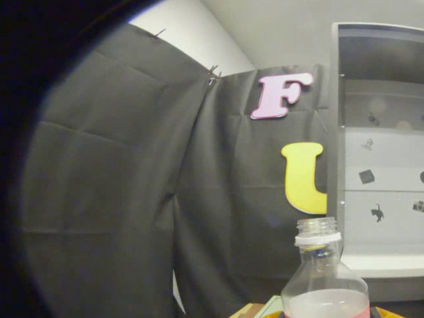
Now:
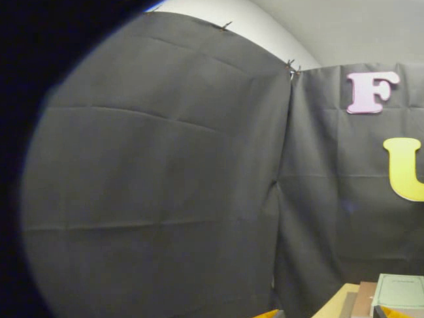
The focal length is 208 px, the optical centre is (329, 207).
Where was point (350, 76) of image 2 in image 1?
[262, 79]
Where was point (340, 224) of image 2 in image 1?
[235, 239]
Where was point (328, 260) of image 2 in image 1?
[225, 277]
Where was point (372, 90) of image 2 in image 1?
[281, 93]
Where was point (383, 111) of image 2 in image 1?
[288, 115]
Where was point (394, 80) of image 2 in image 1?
[306, 82]
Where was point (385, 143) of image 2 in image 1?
[284, 150]
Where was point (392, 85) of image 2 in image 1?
[303, 86]
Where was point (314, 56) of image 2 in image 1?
[251, 61]
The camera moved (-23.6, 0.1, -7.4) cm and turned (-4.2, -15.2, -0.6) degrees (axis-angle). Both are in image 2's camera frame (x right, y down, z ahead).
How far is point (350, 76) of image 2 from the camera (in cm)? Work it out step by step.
Same point in image 1: (262, 79)
Lens distortion: too large to triangulate
Estimated depth ≈ 98.7 cm
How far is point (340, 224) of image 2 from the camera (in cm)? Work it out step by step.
Same point in image 1: (235, 239)
Lens distortion: too large to triangulate
Estimated depth ≈ 101.4 cm
